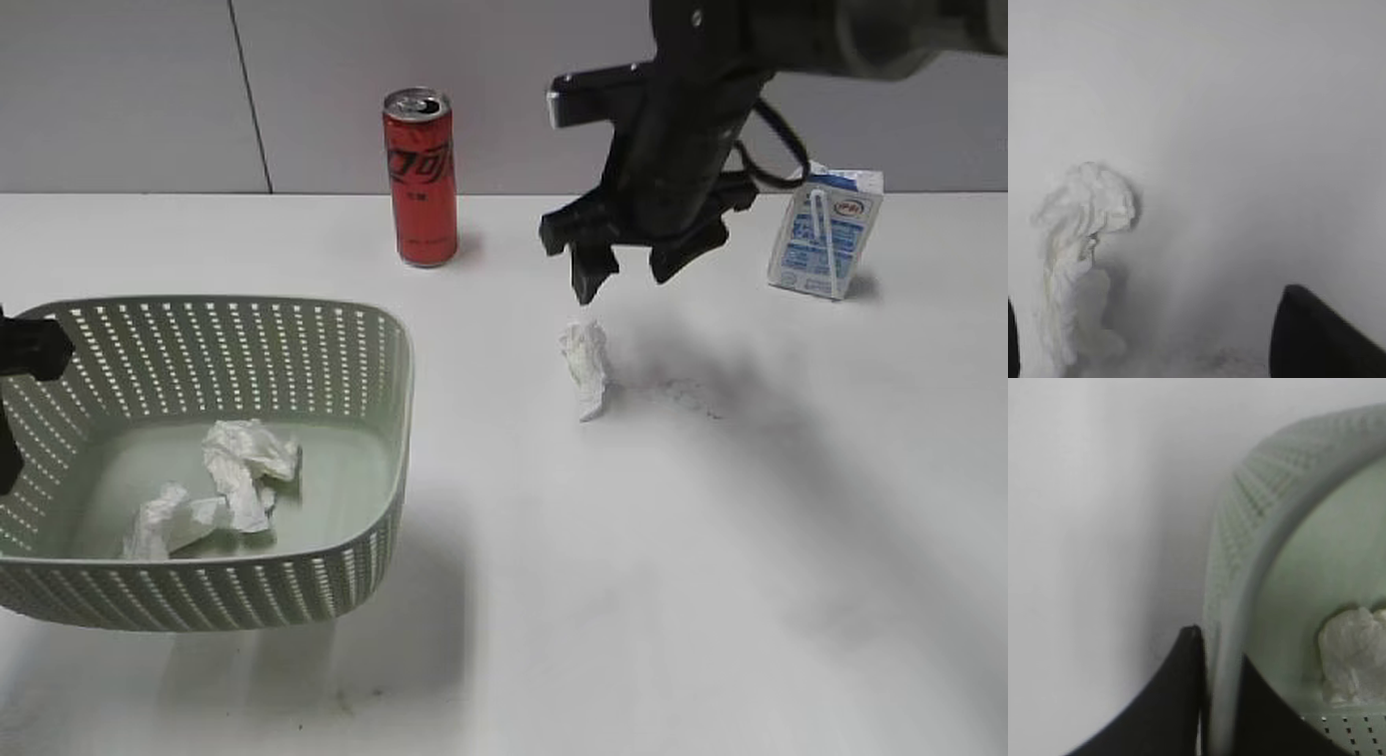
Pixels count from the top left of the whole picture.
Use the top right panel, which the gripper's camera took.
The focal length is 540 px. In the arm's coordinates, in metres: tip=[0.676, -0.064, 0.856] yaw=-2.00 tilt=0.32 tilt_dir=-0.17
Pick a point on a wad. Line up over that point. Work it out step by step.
Wad: pixel (1078, 262)
Where the gripper would land: (1160, 265)
Offset right in the picture ~ -0.030 m
Offset up in the picture ~ 0.001 m
Picture right, in the arm's axes = (cos(yaw), sin(yaw)) = (cos(-2.00), sin(-2.00)) = (-0.416, -0.909)
Picture up, in the arm's axes = (-sin(yaw), cos(yaw)) = (0.909, -0.416)
Move = offset right * picture right + offset up * picture up = -0.030 * (-0.416, -0.909) + 0.001 * (0.909, -0.416) = (0.013, 0.027) m
New position = tip + move = (0.676, -0.064) + (0.013, 0.027) = (0.689, -0.037) m
Length of the move = sqrt(0.013**2 + 0.027**2) = 0.030 m
Lined up before moving (within 0.02 m)? 0.030 >= 0.02, so no
